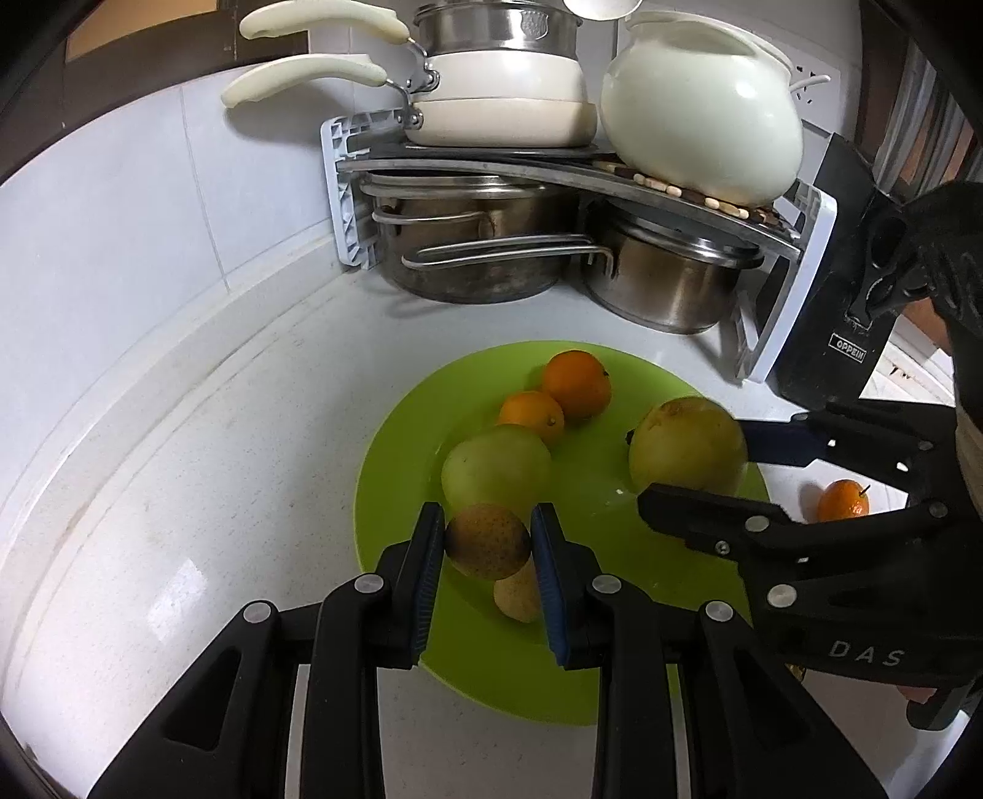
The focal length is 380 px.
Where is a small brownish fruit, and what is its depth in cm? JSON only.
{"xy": [487, 541], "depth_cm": 11.0}
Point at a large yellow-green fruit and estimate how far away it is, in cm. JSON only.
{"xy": [687, 446], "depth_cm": 11.6}
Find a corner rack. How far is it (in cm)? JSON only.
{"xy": [553, 166], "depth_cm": 21.6}
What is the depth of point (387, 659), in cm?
6.5
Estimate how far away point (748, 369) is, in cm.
24.0
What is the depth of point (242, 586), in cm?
15.2
